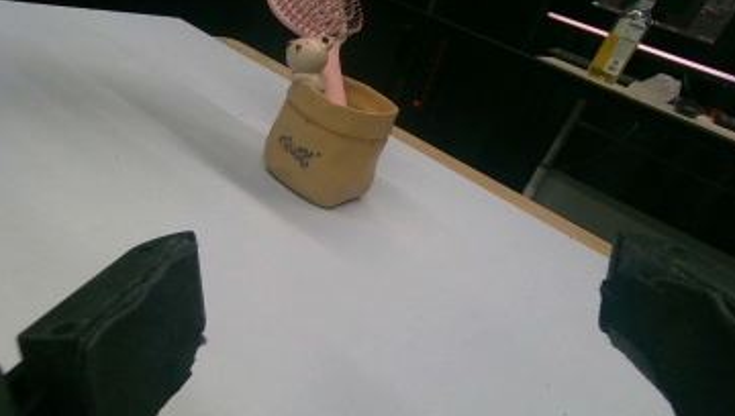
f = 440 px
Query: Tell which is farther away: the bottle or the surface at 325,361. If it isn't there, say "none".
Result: Farther: the bottle
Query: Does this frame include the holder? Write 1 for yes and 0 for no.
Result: 1
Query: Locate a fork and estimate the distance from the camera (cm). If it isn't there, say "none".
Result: none
